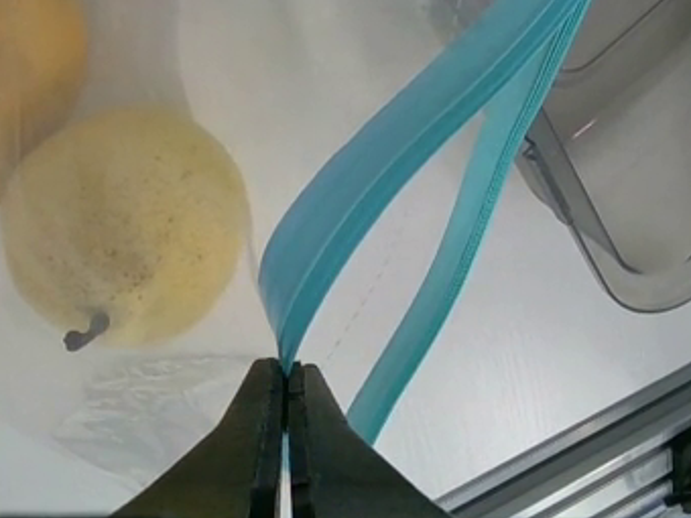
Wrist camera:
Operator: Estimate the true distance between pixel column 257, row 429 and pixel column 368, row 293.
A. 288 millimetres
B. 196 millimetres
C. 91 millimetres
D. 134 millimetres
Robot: A
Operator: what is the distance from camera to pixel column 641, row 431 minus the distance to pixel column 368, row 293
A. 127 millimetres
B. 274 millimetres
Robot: A
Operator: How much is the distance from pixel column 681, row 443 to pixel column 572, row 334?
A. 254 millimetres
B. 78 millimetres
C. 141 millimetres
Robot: C
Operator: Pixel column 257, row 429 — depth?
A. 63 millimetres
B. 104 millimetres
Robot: B
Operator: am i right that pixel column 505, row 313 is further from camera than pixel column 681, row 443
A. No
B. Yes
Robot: A
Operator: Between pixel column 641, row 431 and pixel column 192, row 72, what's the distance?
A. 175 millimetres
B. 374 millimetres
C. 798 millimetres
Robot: B
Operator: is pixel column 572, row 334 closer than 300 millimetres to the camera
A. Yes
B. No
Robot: B
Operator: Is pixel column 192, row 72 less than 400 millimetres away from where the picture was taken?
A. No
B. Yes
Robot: B
